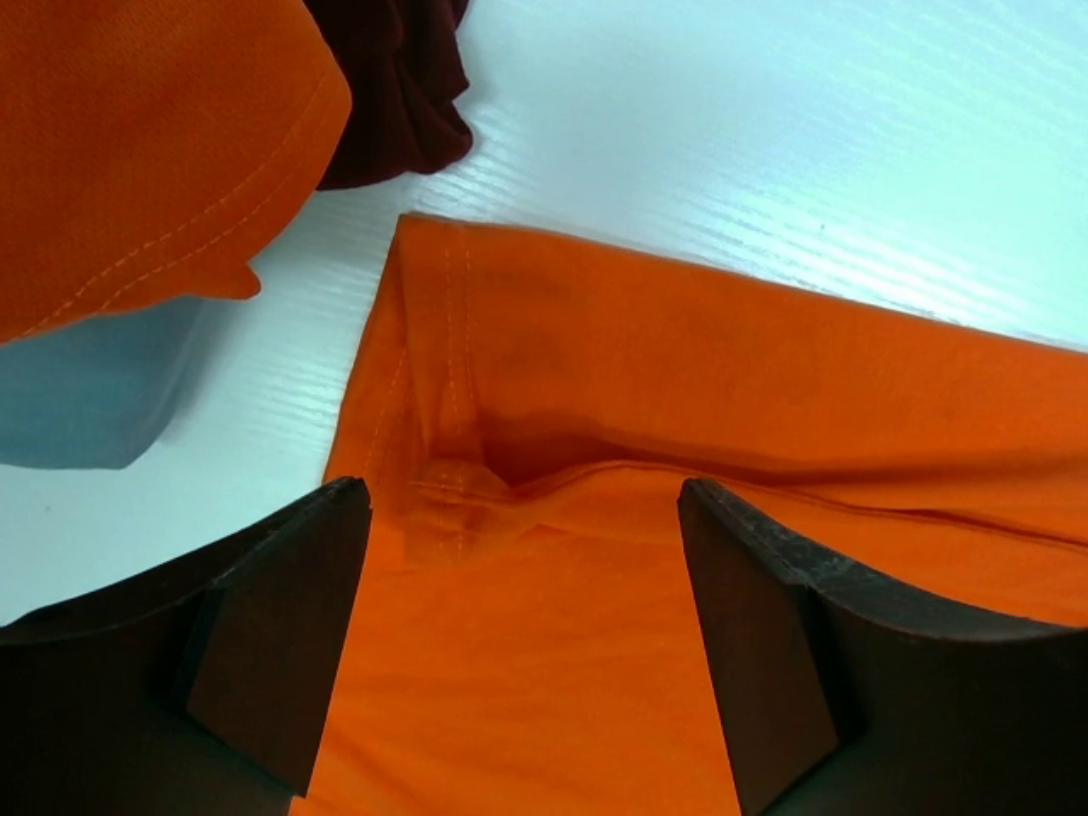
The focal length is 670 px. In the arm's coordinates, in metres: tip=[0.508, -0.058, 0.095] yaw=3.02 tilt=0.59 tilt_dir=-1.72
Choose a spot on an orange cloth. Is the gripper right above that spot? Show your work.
Orange cloth: at (541, 386)
Spot straight below the gripper: (526, 399)
Gap right in the image ≈ 0.006 m
Gap up in the image ≈ 0.004 m
Image right, in the arm's axes = (cos(yaw), sin(yaw)) = (cos(3.02), sin(3.02)) = (-0.993, 0.121)
Image up, in the arm's axes = (-sin(yaw), cos(yaw)) = (-0.121, -0.993)
Move = gap right * image right + gap up * image up = 0.006 * (-0.993, 0.121) + 0.004 * (-0.121, -0.993) = (-0.006, -0.003) m
Goal = tip + move = (0.508, -0.058) + (-0.006, -0.003) = (0.502, -0.061) m
Distance to move = sqrt((-0.006)^2 + (-0.003)^2) = 0.007 m
Lined up (within 0.02 m)? 0.007 < 0.02, so yes
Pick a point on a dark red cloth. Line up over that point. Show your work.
Dark red cloth: at (395, 46)
Spot straight below the gripper: (526, 399)
Gap right in the image ≈ -0.028 m
Gap up in the image ≈ 0.095 m
Image right, in the arm's axes = (cos(yaw), sin(yaw)) = (cos(3.02), sin(3.02)) = (-0.993, 0.121)
Image up, in the arm's axes = (-sin(yaw), cos(yaw)) = (-0.121, -0.993)
Move = gap right * image right + gap up * image up = -0.028 * (-0.993, 0.121) + 0.095 * (-0.121, -0.993) = (0.016, -0.098) m
Goal = tip + move = (0.508, -0.058) + (0.016, -0.098) = (0.524, -0.156) m
Distance to move = sqrt(0.016^2 + (-0.098)^2) = 0.099 m
Lined up to begin with (within 0.02 m)? 0.099 >= 0.02, so no
